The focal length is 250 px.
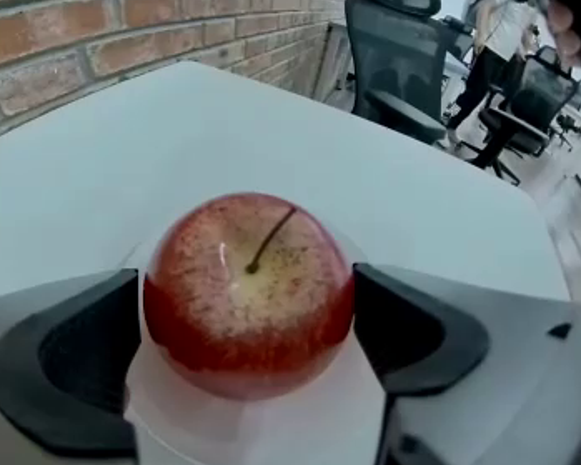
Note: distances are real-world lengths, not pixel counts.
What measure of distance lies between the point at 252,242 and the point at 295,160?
157 millimetres

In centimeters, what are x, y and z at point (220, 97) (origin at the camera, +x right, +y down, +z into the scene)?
(-8.7, -16.7, 27.4)

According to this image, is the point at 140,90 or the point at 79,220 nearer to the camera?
the point at 79,220

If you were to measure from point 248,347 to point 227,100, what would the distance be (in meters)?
0.281

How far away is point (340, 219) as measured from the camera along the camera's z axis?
0.654 ft

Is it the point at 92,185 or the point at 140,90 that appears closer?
the point at 92,185

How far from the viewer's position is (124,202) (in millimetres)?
159

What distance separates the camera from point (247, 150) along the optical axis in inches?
8.83

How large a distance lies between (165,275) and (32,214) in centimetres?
14.6

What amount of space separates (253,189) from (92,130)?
0.176 metres

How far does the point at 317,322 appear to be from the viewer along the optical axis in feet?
0.292

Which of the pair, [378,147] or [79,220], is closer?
[79,220]

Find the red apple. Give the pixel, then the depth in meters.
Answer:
[248,285], 0.085 meters

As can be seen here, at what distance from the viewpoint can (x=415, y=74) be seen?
2.626 ft

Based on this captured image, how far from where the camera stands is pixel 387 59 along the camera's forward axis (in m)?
0.741

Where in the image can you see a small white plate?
(220, 445)

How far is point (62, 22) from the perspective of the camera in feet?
0.430

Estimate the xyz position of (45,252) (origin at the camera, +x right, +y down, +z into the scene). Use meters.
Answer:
(-0.153, 0.025, 0.121)

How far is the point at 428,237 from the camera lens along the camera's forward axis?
0.207 m
